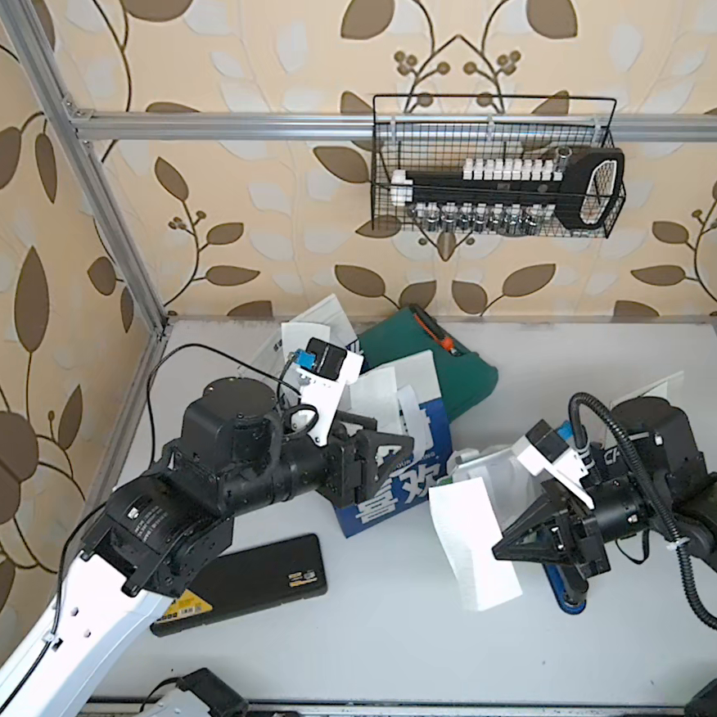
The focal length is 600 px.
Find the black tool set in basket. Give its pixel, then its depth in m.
(583, 187), 0.856 m
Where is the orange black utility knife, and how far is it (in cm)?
(419, 313), 110.2 cm
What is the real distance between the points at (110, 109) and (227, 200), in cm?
21.6
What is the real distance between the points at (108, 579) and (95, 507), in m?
0.677
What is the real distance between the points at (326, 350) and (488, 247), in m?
0.680
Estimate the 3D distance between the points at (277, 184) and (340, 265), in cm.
19.9
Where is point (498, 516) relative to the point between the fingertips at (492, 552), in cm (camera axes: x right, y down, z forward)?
0.5, -3.9, -0.8
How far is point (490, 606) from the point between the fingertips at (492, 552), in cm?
6.2
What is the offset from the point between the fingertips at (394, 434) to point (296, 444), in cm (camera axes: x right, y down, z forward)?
-8.5, 0.1, -9.2
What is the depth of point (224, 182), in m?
1.028
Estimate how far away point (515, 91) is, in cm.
90.6
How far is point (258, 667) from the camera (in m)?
0.847
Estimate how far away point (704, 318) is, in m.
1.249
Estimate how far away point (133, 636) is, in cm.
43.5
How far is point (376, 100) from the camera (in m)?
0.877
